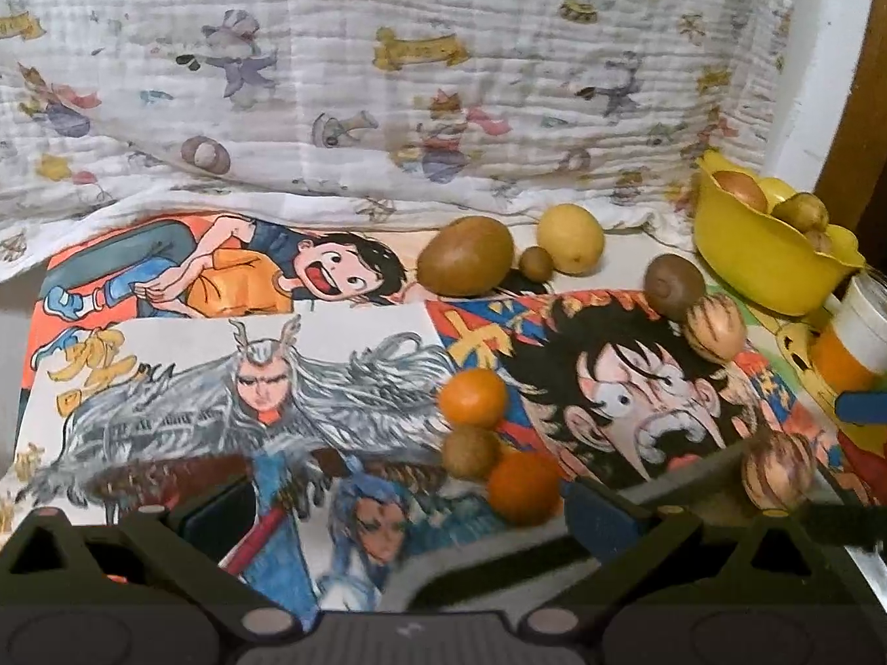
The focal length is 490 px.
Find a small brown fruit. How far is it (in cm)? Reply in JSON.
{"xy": [470, 452], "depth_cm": 22.1}
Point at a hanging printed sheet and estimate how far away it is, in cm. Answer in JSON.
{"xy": [341, 39], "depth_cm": 27.2}
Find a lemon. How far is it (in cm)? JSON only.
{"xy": [570, 237], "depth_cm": 35.9}
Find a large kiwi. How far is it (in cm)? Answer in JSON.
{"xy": [465, 255], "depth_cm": 31.5}
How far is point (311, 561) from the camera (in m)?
0.18
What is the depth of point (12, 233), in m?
0.29
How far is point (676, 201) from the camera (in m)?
0.47
